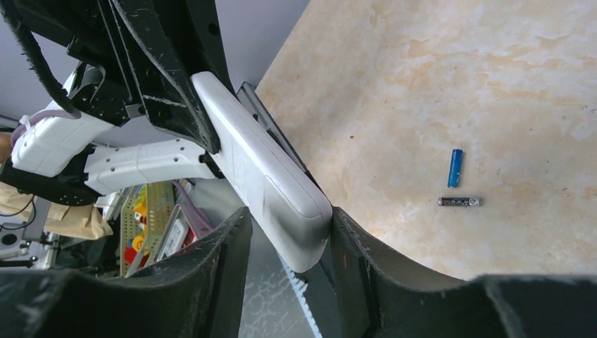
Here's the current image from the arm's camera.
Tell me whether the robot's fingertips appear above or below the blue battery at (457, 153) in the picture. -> Below
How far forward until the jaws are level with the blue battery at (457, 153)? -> ~15.0 cm
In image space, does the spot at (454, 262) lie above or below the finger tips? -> Below
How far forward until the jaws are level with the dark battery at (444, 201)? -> ~10.9 cm
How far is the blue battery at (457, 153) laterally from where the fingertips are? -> 18.0 cm to the right
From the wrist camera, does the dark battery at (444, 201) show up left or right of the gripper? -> Right
